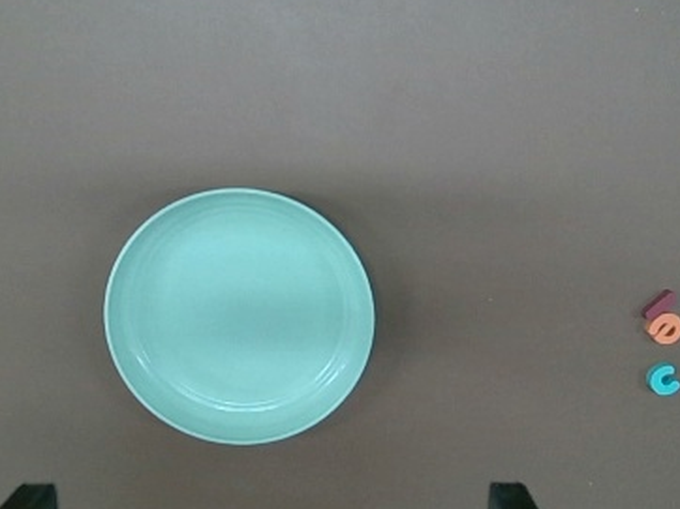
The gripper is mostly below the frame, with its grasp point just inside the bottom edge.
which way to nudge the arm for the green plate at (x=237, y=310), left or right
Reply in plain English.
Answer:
Compared with the jaws, the green plate at (x=237, y=310) is off to the left.
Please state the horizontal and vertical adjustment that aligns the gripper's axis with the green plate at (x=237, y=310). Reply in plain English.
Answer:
Aligning the claw with the green plate at (x=237, y=310) in the gripper frame takes 0.054 m to the left and 0.037 m down.
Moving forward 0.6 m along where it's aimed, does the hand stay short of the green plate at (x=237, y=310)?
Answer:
No.
